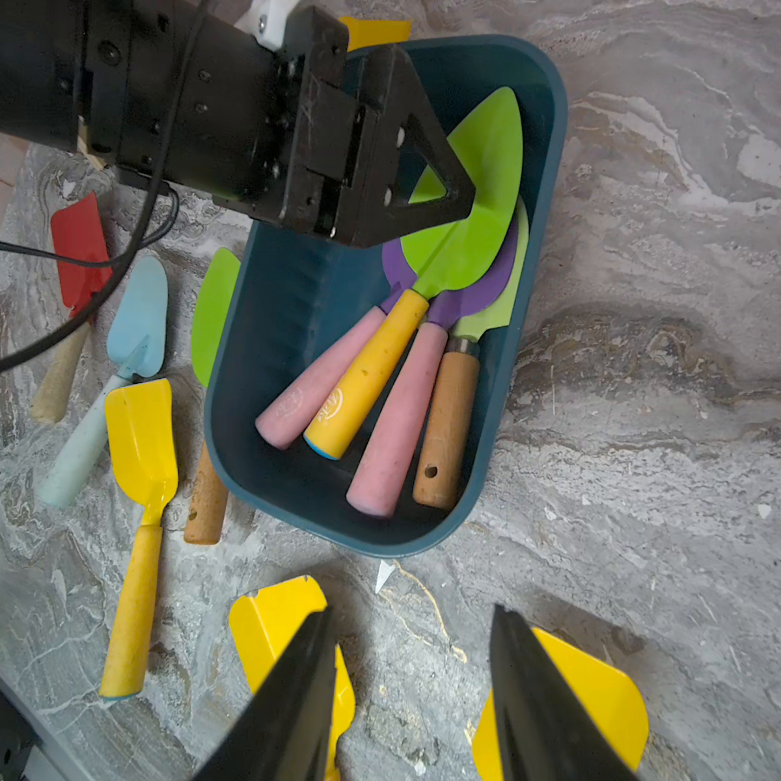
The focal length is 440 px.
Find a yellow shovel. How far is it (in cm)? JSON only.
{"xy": [140, 405], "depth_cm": 33.1}
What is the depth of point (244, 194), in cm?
16.8
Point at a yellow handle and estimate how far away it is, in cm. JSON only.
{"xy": [340, 418], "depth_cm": 24.4}
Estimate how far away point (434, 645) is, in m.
0.248
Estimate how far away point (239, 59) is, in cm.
14.5
